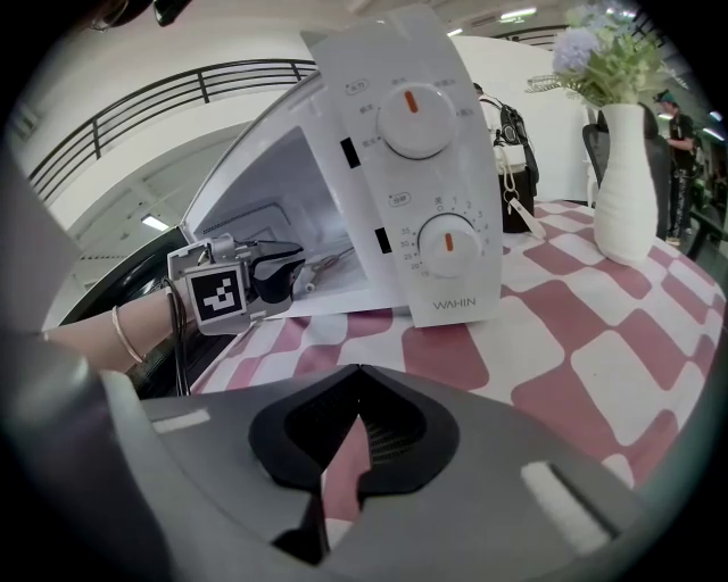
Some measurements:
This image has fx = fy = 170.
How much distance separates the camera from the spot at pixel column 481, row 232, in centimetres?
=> 9.6 centimetres
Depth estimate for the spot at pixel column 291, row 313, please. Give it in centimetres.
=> 27.9 centimetres
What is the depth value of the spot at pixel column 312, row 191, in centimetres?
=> 40.0 centimetres
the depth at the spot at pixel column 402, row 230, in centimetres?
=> 11.0 centimetres
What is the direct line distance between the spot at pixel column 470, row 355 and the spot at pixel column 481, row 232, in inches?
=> 4.1 inches
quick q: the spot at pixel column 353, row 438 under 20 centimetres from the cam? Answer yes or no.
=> yes
